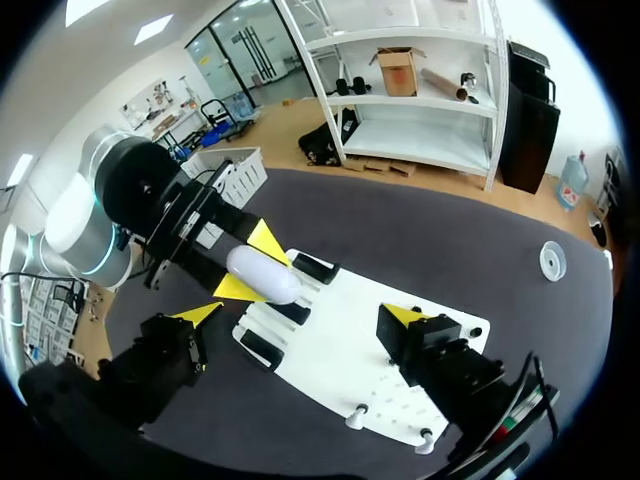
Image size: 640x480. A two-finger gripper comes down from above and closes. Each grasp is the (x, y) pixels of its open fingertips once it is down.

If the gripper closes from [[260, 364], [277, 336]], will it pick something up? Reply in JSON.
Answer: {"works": true}

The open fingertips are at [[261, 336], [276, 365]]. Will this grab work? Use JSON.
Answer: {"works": false, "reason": "too_narrow"}

